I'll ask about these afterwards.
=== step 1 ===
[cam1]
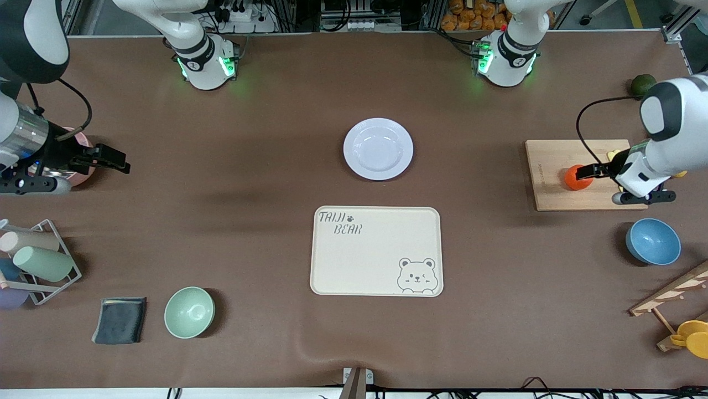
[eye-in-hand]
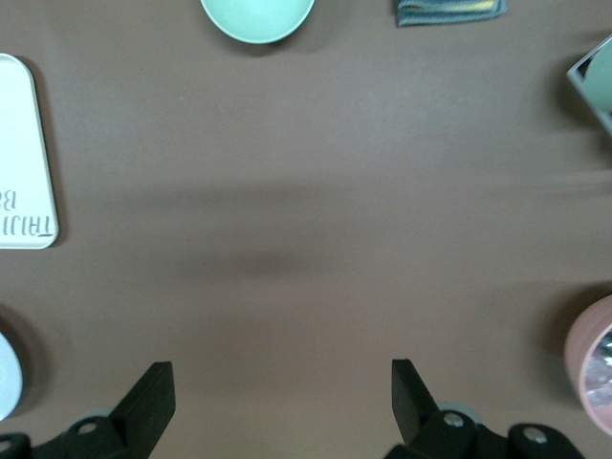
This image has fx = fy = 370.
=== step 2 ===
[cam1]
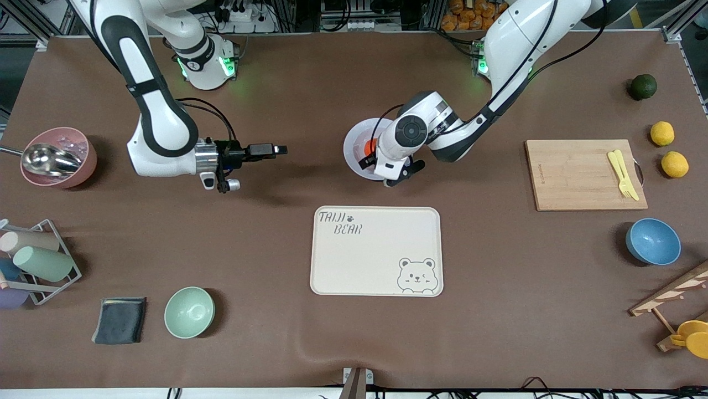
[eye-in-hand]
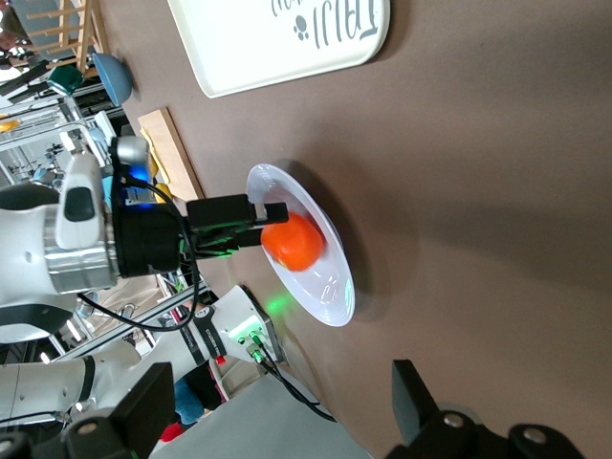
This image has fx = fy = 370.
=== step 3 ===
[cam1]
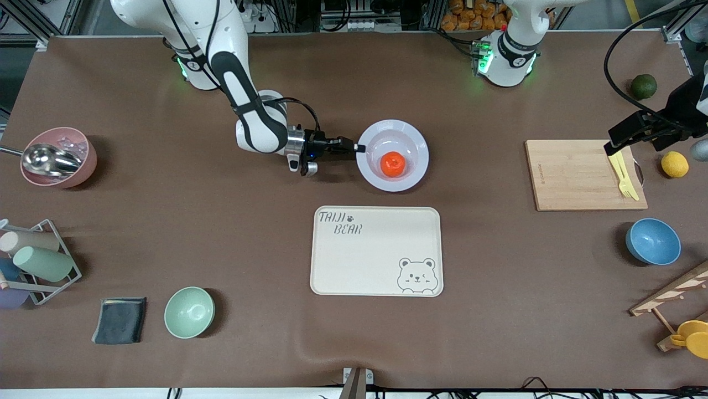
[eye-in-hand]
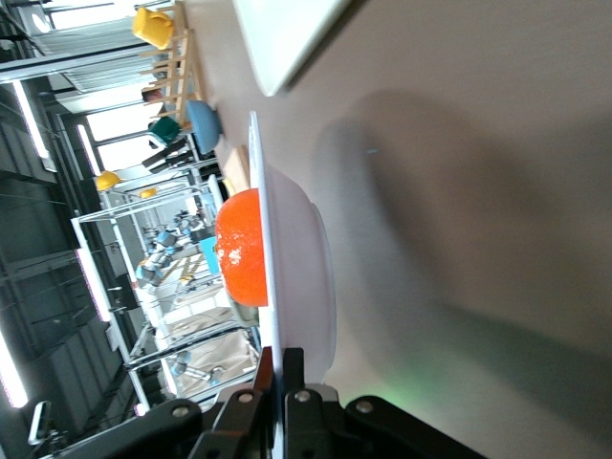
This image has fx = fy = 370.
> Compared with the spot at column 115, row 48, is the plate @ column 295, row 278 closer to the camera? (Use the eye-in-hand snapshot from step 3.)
Yes
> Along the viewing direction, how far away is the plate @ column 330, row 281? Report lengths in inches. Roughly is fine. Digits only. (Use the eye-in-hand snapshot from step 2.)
18
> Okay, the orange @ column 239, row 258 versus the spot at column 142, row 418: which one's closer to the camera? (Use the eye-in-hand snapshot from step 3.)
spot at column 142, row 418
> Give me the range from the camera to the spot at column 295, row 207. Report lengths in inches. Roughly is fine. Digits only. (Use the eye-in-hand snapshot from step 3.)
7
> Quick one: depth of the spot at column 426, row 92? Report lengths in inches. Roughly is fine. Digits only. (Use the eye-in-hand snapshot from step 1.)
18
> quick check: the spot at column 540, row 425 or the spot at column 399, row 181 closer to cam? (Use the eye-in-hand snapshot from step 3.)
spot at column 540, row 425
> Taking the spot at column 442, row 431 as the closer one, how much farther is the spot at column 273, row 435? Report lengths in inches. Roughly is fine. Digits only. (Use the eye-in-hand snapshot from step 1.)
19
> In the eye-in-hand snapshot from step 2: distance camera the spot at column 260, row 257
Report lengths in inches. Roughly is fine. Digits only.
28
